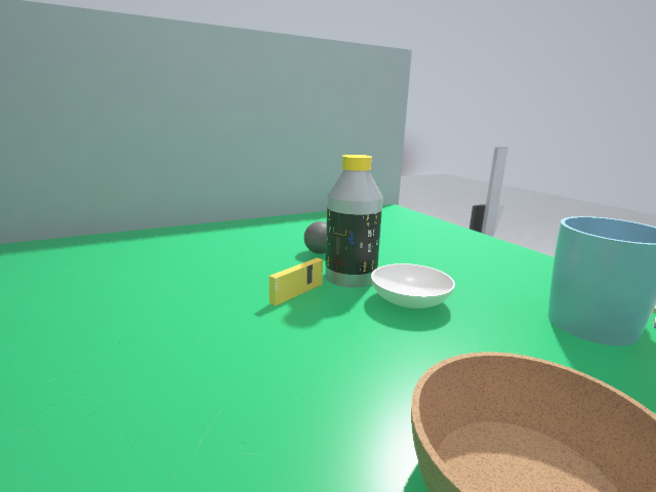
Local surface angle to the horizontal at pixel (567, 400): 75 deg
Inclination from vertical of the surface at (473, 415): 25 deg
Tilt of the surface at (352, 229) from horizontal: 90 deg
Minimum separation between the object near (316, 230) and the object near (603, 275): 25 centimetres
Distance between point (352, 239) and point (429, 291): 10 centimetres
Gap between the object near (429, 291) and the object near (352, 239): 1 centimetre
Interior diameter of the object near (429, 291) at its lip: 8 centimetres
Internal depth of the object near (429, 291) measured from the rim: 2 centimetres
